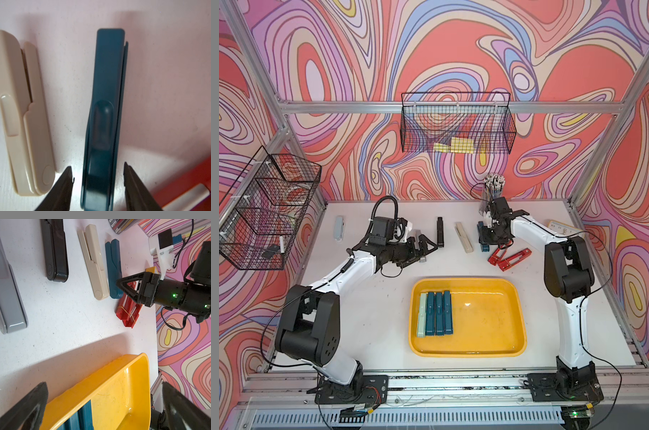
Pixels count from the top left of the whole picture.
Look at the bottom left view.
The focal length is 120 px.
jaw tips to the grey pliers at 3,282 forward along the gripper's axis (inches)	2.9
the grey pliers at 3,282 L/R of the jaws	left
